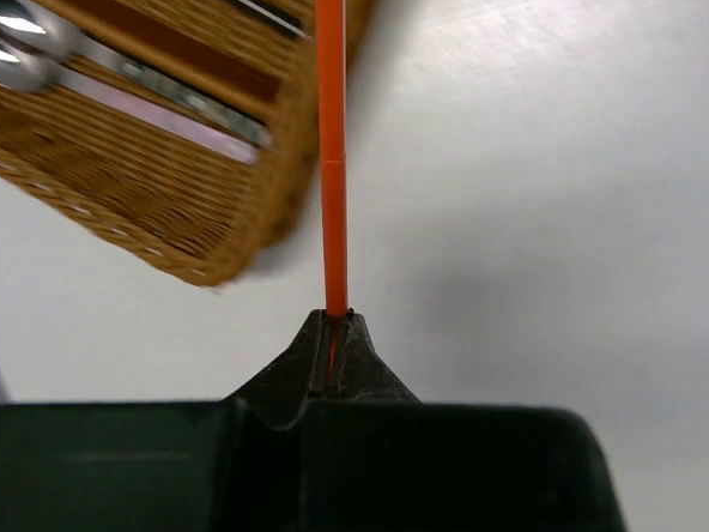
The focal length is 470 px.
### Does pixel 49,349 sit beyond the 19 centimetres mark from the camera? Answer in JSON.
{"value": true}

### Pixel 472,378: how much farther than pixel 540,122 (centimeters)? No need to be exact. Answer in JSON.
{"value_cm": 5}

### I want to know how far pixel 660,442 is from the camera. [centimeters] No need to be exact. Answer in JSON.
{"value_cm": 26}

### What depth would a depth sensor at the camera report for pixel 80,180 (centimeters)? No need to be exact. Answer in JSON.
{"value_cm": 28}

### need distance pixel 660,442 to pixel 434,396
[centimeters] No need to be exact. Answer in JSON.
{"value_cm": 13}

